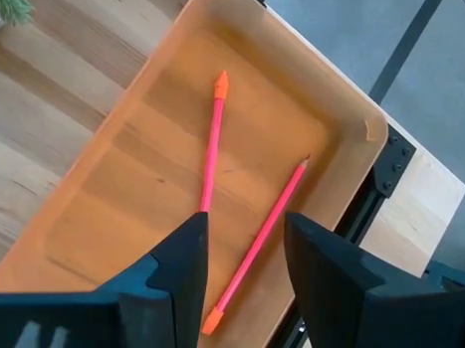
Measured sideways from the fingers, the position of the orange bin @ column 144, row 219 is 7.5 cm to the left.
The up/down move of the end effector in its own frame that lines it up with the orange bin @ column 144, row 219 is 8.2 cm down.
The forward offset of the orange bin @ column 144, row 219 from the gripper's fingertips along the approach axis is 14.8 cm.
